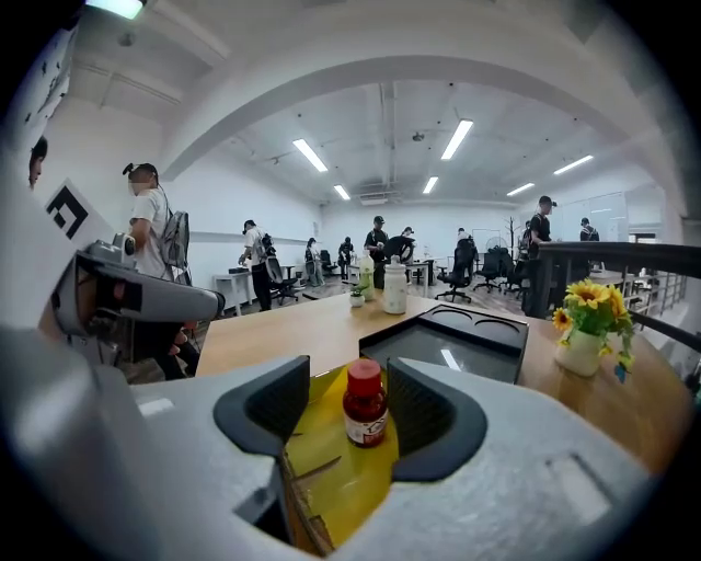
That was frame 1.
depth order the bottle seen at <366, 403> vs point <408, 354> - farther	Point <408, 354>
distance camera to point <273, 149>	278 centimetres
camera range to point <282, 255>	425 centimetres
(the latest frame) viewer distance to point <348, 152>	342 centimetres
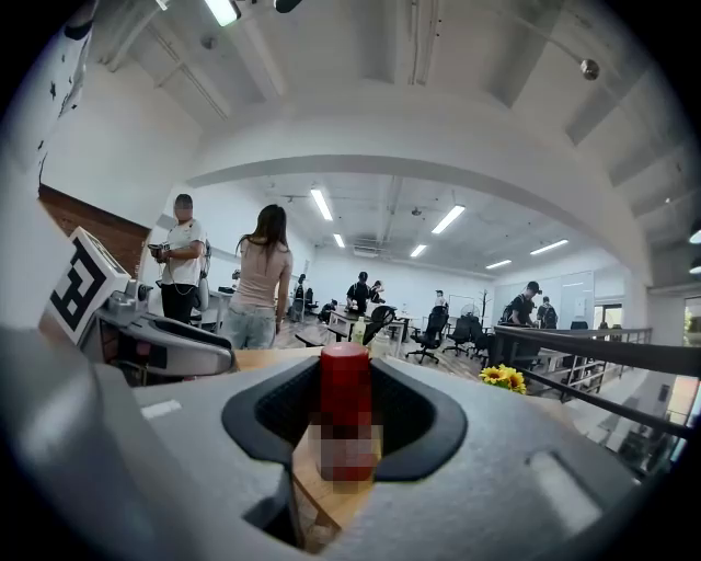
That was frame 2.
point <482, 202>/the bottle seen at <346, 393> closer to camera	The bottle seen at <346, 393>
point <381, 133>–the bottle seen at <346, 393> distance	167 centimetres
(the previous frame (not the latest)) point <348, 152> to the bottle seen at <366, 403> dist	455 centimetres
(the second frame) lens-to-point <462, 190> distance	282 centimetres
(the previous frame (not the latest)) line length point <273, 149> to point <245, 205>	133 centimetres
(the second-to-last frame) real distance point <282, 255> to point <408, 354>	450 centimetres
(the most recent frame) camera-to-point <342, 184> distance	331 centimetres
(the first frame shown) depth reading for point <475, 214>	472 centimetres
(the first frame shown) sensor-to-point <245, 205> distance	300 centimetres
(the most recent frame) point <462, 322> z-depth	375 centimetres
